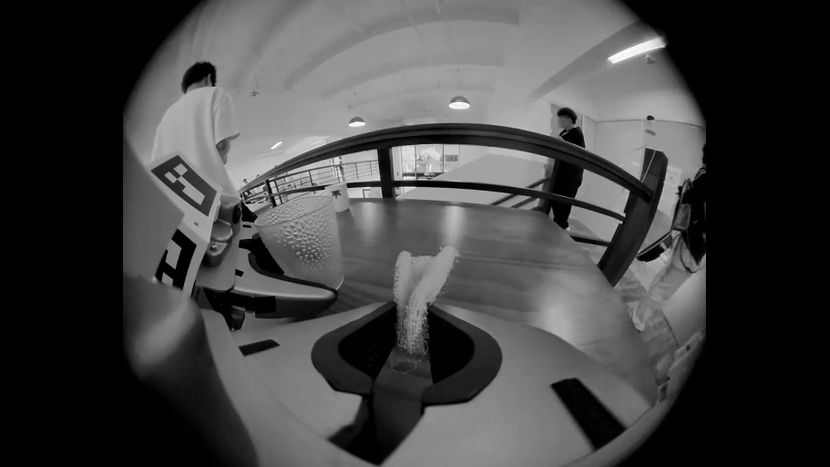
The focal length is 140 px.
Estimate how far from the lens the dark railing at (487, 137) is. about 0.399 meters
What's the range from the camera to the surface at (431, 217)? about 0.378 meters
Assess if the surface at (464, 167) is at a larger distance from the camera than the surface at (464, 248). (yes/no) yes
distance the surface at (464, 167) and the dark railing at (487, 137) about 1.448 meters
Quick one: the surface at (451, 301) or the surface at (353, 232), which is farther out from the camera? the surface at (353, 232)
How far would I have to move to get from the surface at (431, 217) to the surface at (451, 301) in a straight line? about 0.257 meters
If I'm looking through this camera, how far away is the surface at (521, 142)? about 0.368 meters
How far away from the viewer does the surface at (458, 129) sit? about 0.413 meters
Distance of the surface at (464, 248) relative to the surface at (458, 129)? about 0.442 meters
